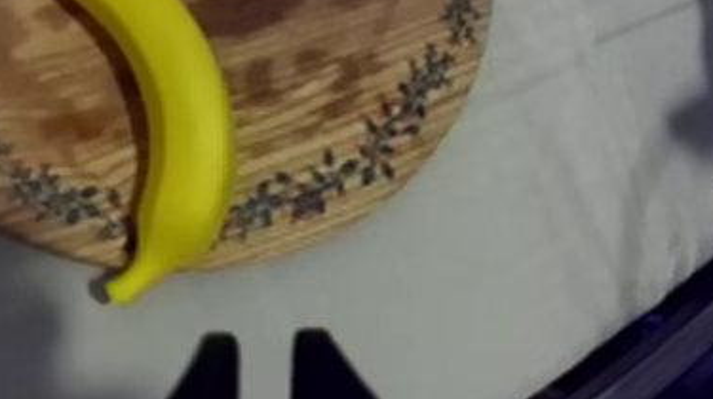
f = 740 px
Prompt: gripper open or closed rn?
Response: The gripper is open, with a gap between its two dark fingertips.

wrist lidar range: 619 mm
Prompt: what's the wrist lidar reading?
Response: 619 mm

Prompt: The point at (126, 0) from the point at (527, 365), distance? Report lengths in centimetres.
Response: Roughly 28.4 cm.

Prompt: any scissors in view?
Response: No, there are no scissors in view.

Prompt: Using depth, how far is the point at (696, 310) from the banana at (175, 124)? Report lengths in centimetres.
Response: Roughly 37.2 cm.

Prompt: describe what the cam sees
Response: A yellow banana lies on a round wooden board with a leafy floral border, on a pale surface, with two dark gripper fingertips at the bottom edge.

